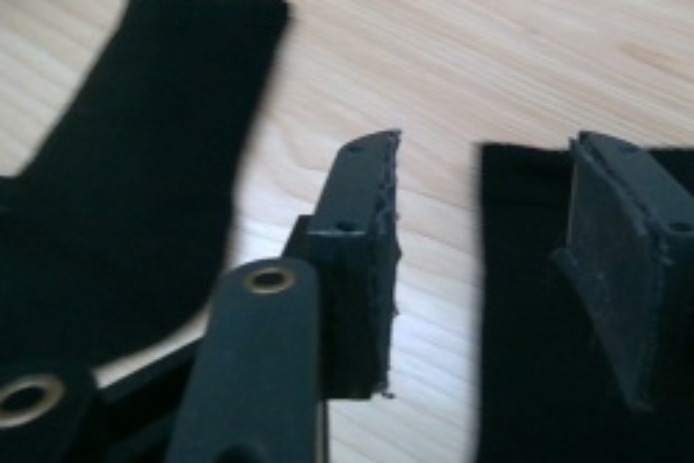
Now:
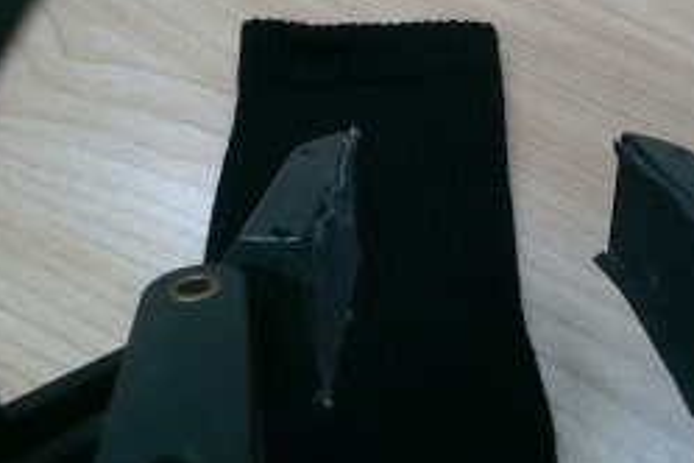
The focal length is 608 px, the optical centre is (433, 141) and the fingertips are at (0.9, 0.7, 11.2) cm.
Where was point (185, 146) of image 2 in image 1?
[426, 258]
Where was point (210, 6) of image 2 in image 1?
[424, 119]
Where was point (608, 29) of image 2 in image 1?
out of view
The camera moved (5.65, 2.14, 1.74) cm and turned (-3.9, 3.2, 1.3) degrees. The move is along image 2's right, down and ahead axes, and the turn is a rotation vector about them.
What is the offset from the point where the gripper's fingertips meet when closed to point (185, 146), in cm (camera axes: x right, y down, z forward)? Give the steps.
In image 1: (426, 258)
Lens distortion: small
With the camera's turn undone = (426, 258) rotated by (3.9, -3.2, -1.3) degrees = (394, 216)
Disparity in x = 394 - 185 = 209 px
Pixels from centre = 394 - 433 = -39 px
Depth = (focal length · move right - pixels from centre · move ahead) / disparity = (608 · 5.65 - (-39) · 1.74) / 209 = (3435.2 - (-67.86)) / 209 = 3503.06 / 209 = 16.8 cm
Right of the camera = (x - centre x) · depth / focal length = (185 - 433) · 16.8 / 608 = -6.9 cm
Down from the camera = (y - centre y) · depth / focal length = (146 - 141) · 16.8 / 608 = 0.1 cm
Offset = (right, down, depth) - fingertips = (-6.9, 0.1, 16.8) - (0.9, 0.7, 11.2) = (-7.8, -0.6, 5.6) cm
Between the fingers? no
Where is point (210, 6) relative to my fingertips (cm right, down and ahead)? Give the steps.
In image 1: (424, 119)
Lens distortion: small
With the camera's turn undone = (424, 119) rotated by (3.9, -3.2, -1.3) degrees = (389, 78)
Disparity in x = 389 - 210 = 179 px
Pixels from centre = 389 - 433 = -44 px
Depth = (focal length · move right - pixels from centre · move ahead) / disparity = (608 · 5.65 - (-44) · 1.74) / 179 = (3435.2 - (-76.56)) / 179 = 3511.76 / 179 = 19.6 cm
Right of the camera = (x - centre x) · depth / focal length = (210 - 433) · 19.6 / 608 = -7.2 cm
Down from the camera = (y - centre y) · depth / focal length = (6 - 141) · 19.6 / 608 = -4.4 cm
Offset = (right, down, depth) - fingertips = (-7.2, -4.4, 19.6) - (0.9, 0.7, 11.2) = (-8.1, -5.1, 8.4) cm
Between the fingers? no
